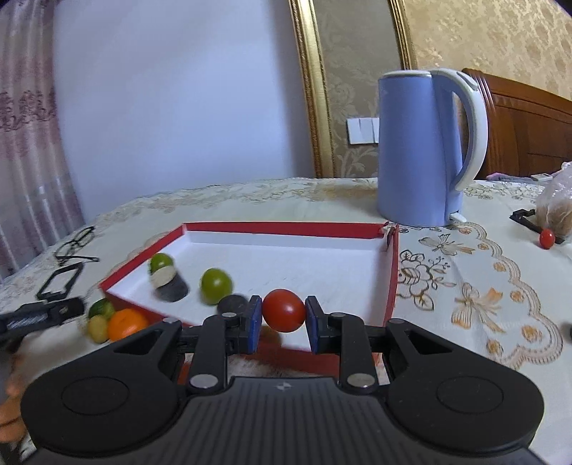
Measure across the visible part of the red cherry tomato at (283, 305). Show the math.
Real span ≈ 2.3 cm
Endpoints: (283, 289), (283, 332)
Apparent span = 332 - 289 = 43 px
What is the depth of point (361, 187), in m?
0.564
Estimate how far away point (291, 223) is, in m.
0.352
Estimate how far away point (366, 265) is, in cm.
29.2
